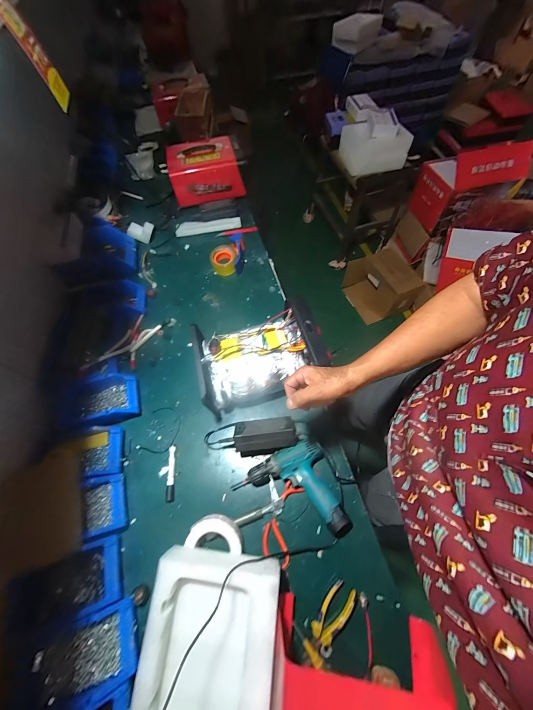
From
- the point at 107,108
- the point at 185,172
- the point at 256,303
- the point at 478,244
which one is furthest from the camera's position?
the point at 107,108

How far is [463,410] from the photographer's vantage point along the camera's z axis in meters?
0.234

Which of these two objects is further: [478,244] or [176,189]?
[478,244]

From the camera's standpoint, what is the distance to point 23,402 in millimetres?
635

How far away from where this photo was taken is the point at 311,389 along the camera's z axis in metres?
0.441

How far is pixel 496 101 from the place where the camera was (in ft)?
5.896

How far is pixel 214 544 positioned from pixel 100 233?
1.013 m

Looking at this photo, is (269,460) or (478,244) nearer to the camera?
(269,460)

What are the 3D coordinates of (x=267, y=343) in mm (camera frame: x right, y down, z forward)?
(2, -31, 678)

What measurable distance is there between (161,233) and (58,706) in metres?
1.239

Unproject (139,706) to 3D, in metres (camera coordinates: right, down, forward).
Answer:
(-0.217, 0.603, 0.448)

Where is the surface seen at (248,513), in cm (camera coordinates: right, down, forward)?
(-4.0, 36.7, 60.2)

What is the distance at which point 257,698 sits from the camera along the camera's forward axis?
0.441 metres

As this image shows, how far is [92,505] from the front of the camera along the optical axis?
23.58 inches

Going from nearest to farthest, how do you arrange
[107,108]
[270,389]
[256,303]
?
[270,389], [256,303], [107,108]

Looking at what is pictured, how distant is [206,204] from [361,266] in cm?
107.0

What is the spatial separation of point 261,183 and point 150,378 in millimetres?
1760

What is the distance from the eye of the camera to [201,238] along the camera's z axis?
1.027m

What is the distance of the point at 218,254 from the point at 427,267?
132.6 centimetres

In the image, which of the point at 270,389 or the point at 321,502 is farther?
the point at 270,389

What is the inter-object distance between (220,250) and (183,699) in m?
1.088

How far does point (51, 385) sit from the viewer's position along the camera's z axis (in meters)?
0.709

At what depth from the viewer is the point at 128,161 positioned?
1215mm
